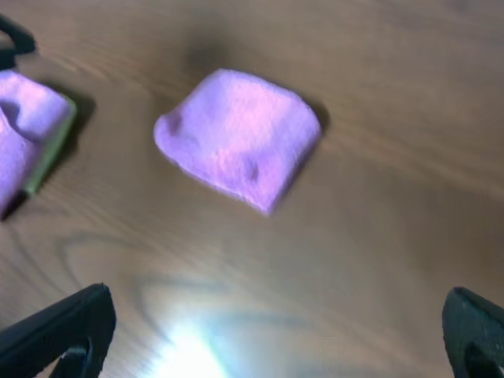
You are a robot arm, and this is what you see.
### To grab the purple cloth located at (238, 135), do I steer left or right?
Left!

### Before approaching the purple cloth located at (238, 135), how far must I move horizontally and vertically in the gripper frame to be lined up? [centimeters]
3.8cm to the left / 2.7cm down.

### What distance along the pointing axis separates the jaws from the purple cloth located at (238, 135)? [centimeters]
Approximately 27.1cm.

